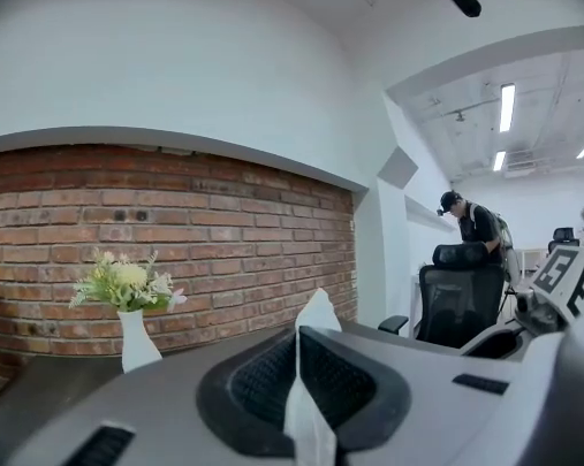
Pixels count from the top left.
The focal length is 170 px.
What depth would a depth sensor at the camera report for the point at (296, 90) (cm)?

72.3

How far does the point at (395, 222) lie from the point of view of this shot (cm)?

102.7

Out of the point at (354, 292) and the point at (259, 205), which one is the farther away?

point at (354, 292)

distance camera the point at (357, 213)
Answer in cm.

105.7

